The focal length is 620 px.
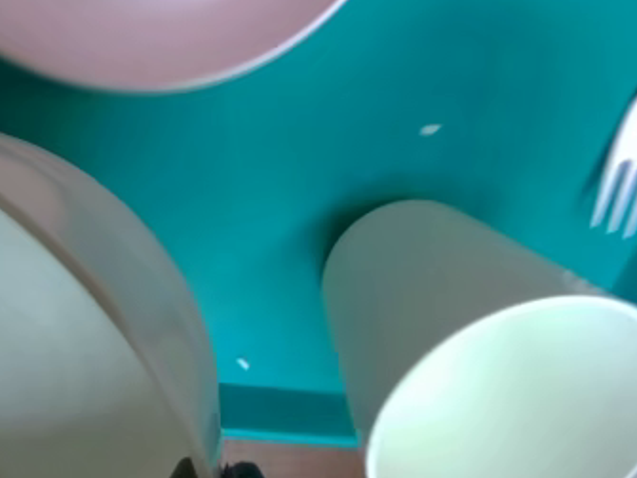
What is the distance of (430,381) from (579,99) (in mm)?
102

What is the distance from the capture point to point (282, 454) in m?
0.257

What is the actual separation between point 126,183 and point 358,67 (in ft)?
0.260

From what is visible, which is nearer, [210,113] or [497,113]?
[210,113]

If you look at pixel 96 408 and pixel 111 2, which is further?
pixel 111 2

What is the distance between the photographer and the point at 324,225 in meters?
0.211

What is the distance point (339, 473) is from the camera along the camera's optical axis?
26.9 cm

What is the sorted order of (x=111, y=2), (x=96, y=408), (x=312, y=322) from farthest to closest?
(x=312, y=322) > (x=111, y=2) > (x=96, y=408)

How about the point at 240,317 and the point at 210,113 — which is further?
the point at 240,317

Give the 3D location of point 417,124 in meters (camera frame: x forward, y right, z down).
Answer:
(0.204, 0.030, -0.036)

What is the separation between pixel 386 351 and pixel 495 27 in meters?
0.108

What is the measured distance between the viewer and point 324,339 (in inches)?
9.12

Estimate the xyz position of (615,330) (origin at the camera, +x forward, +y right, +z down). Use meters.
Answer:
(0.157, 0.069, 0.022)

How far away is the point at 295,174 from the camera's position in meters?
0.201

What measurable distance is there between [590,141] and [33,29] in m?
0.177

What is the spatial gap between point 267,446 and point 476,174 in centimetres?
13.5

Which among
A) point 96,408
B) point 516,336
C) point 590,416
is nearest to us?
point 96,408

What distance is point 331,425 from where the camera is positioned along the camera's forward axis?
236 mm

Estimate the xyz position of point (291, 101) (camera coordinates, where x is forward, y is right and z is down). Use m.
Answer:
(0.191, -0.009, -0.041)

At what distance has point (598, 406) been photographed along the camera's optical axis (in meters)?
0.175

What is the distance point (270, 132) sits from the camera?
194mm

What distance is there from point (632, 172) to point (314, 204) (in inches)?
4.21

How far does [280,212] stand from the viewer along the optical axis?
0.674ft
